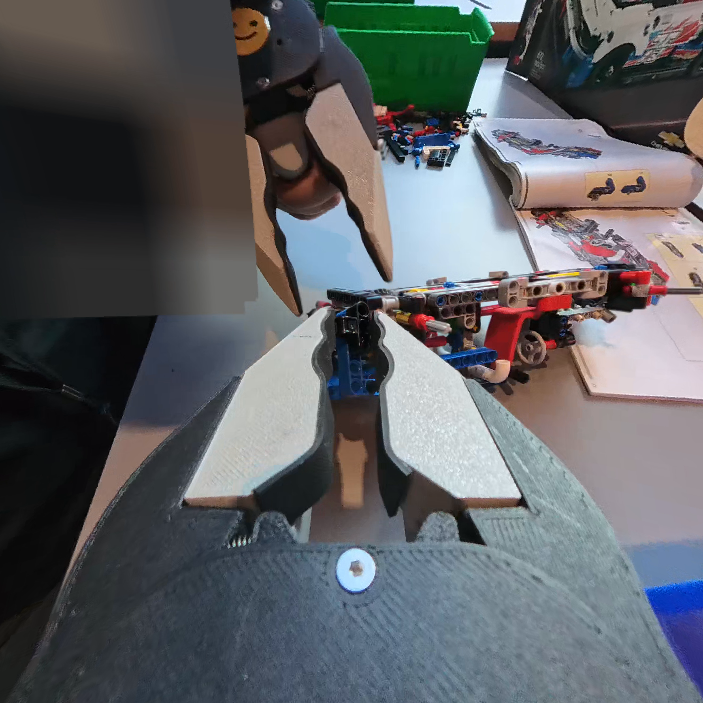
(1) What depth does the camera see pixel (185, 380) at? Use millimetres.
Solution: 251 mm.
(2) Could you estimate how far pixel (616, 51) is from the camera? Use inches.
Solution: 18.9 in.
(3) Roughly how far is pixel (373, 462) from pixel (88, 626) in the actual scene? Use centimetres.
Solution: 17.6 cm.
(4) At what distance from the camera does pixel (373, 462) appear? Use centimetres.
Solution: 21.3 cm.
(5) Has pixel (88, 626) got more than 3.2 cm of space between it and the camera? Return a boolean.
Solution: True
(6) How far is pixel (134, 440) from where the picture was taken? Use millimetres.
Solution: 223 mm.
